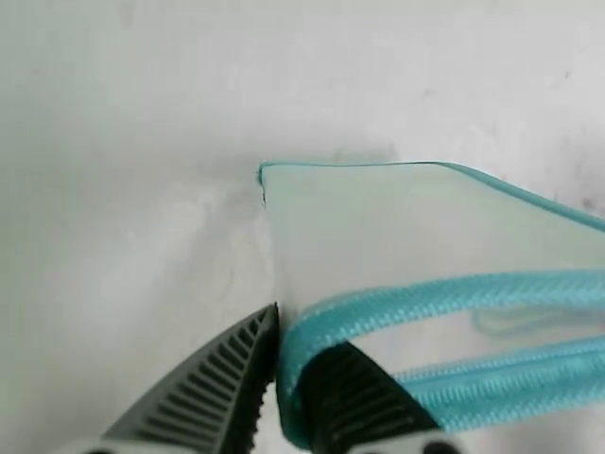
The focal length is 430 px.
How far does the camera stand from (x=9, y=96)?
35.3cm

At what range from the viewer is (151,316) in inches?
12.85

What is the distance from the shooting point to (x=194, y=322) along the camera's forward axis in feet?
1.064

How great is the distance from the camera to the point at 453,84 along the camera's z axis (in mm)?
342

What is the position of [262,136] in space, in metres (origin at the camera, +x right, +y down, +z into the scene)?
(-0.032, -0.071, 0.340)

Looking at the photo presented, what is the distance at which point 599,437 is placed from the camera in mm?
300

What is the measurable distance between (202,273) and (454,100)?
0.240 meters

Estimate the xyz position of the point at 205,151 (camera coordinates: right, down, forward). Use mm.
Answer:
(-77, -59, 341)

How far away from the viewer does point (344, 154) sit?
333 millimetres

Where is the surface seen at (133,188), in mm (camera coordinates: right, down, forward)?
(-133, -30, 339)

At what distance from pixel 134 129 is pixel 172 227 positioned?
3.40 inches

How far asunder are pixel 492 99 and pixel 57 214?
1.168 ft

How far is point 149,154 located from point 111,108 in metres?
0.051

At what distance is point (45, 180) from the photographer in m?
0.343

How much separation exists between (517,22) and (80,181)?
1.225 ft

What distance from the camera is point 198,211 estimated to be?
1.100 ft

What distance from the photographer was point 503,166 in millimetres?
332

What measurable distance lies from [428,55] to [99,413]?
37.3 cm
